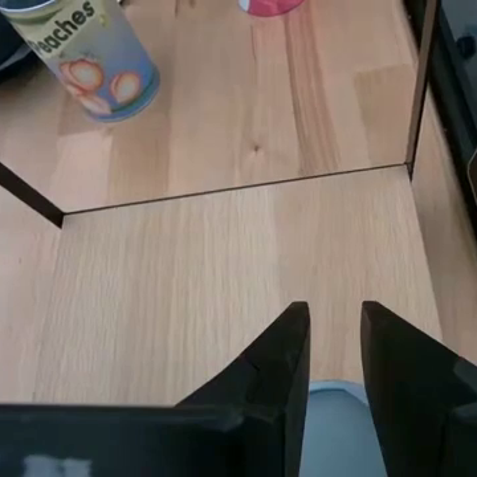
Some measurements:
the silvery-topped can located at (78, 33) offset left or right of the jaws (mm; use signs: + is right) ... -145
vertical end effector jog to the silvery-topped can located at (78, 33) in wrist frame (mm; count down as positive) ... -88
gripper approach distance the silvery-topped can located at (78, 33) (mm) ... 198
